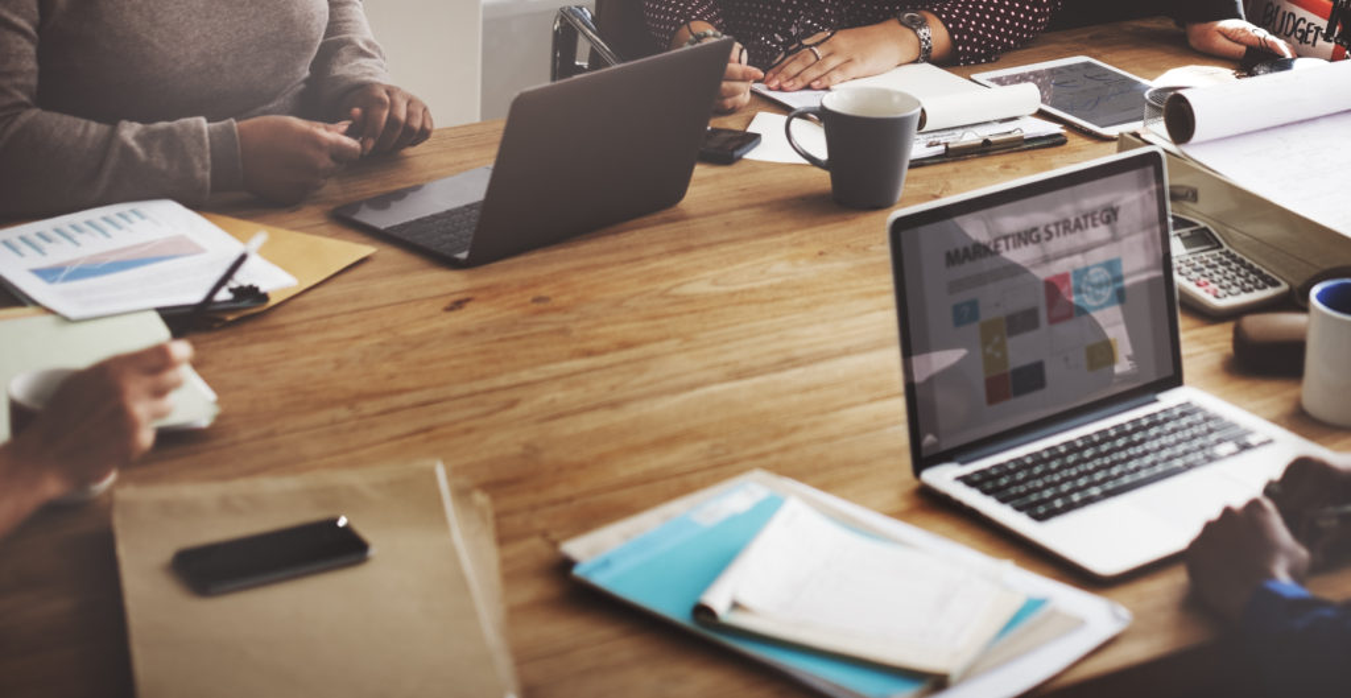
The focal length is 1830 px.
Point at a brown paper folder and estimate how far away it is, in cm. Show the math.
Location: (323, 612)
Edge pixels: (124, 587), (498, 595)
Apparent span = √((498 − 124)² + (595 − 587)²) = 374 px
Physical span ≈ 25.0 cm
Depth = focal length × physical span / apparent span = 1830 × 25.0 / 374 = 122.3 cm
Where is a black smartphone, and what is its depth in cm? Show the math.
Location: (271, 557)
Edge pixels: (174, 570), (363, 539)
Apparent span = √((363 − 174)² + (570 − 539)²) = 192 px
Physical span ≈ 13.2 cm
Depth = focal length × physical span / apparent span = 1830 × 13.2 / 192 = 125.8 cm
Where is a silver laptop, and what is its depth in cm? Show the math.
Location: (1066, 367)
Edge pixels: (969, 193), (1172, 554)
Apparent span = √((1172 − 969)² + (554 − 193)²) = 414 px
Physical span ≈ 32.0 cm
Depth = focal length × physical span / apparent span = 1830 × 32.0 / 414 = 141.4 cm
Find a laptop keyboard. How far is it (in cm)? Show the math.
Location: (1112, 459)
Edge pixels: (963, 483), (1269, 438)
Apparent span = √((1269 − 963)² + (483 − 438)²) = 309 px
Physical span ≈ 23.8 cm
Depth = focal length × physical span / apparent span = 1830 × 23.8 / 309 = 141.0 cm
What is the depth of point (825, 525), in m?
1.313
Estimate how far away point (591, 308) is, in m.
1.675
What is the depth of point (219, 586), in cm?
123.7
